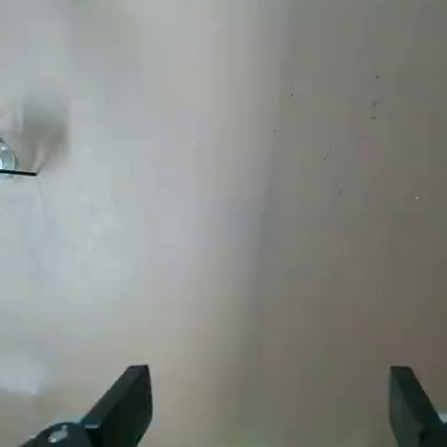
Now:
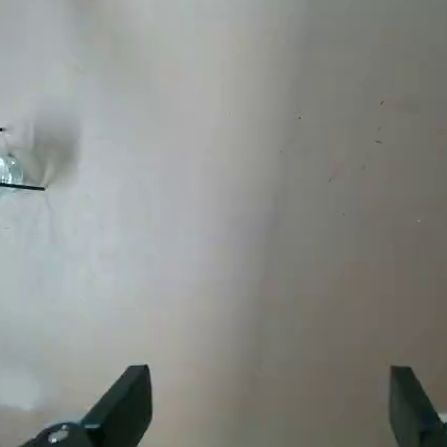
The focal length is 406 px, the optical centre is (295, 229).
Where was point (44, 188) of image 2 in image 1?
[35, 173]
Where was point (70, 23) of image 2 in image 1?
[55, 2]
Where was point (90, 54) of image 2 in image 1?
[77, 35]
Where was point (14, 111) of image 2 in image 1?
[1, 95]
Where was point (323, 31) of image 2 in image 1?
[316, 7]
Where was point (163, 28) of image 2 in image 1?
[151, 6]
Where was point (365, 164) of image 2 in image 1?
[360, 145]
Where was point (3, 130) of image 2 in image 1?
out of view
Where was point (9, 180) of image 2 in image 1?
[0, 165]
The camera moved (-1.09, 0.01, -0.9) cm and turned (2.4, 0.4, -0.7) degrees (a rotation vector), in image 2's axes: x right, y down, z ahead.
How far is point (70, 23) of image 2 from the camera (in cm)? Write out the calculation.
Match in image 1: (55, 2)
Lens distortion: small
With the camera's turn undone = (55, 2) rotated by (-2.4, -0.4, 0.7) degrees = (59, 20)
Shift in x = 59 - 70 = -11 px
Pixels from centre = 59 - 295 = -236 px
Depth = (focal length × move right - pixels from centre × move ahead) / shift = (406 × (-1.09) - (-236) × (-0.9)) / (-11) = (-442.54 - 212.4) / (-11) = -654.94 / (-11) = 59.5 cm
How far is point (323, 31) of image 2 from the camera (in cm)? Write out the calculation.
Match in image 1: (316, 7)
Lens distortion: small
With the camera's turn undone = (316, 7) rotated by (-2.4, -0.4, 0.7) degrees = (315, 29)
Shift in x = 315 - 323 = -8 px, too small to triangulate
Depth ≈ 57.7 cm
